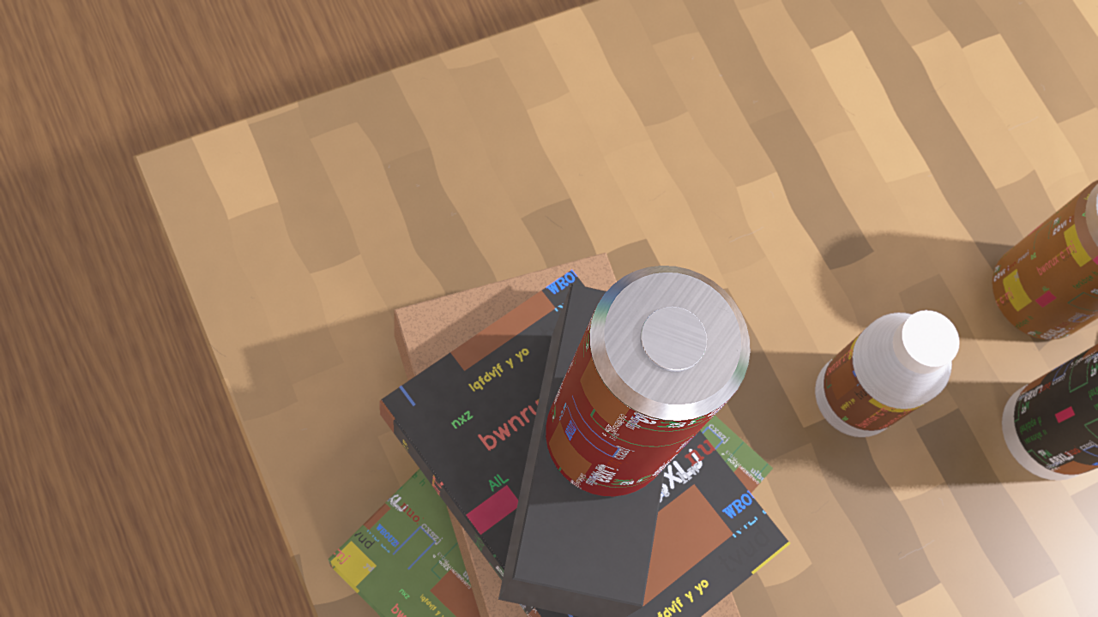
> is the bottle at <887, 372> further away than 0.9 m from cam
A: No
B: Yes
A: No
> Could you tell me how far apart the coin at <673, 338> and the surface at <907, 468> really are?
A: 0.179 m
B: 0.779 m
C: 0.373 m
C: 0.373 m
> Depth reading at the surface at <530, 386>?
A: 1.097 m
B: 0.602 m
B: 0.602 m
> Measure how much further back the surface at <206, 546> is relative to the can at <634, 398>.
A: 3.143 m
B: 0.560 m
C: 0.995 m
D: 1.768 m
C: 0.995 m
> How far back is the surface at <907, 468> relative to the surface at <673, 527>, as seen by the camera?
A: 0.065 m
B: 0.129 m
B: 0.129 m
